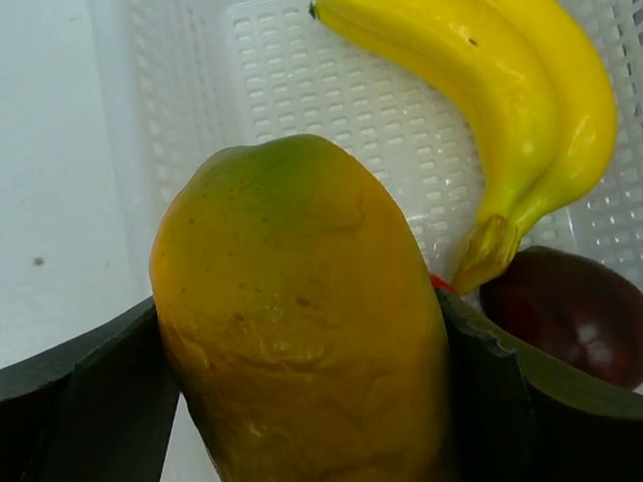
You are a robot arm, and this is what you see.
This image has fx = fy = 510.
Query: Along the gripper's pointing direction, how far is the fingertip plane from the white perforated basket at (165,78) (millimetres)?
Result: 134
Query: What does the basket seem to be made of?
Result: It seems to be made of white plastic.
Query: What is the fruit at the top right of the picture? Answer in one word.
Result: Bananas
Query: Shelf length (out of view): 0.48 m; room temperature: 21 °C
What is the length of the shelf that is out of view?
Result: The shelf is 0.48 m long.
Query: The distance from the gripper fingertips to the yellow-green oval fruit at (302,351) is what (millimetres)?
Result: 58
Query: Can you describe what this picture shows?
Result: A large yellow-orange fruit with a greenish top is held between dark gripper fingers above a white perforated basket containing yellow bananas and a dark maroon fruit.
